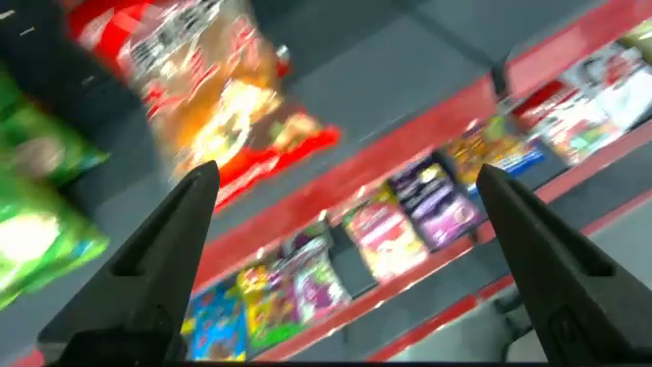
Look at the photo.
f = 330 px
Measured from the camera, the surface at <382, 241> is 67.9 cm away.
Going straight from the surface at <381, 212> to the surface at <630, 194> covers 81.2 cm.
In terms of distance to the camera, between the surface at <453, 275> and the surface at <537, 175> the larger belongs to the surface at <453, 275>.
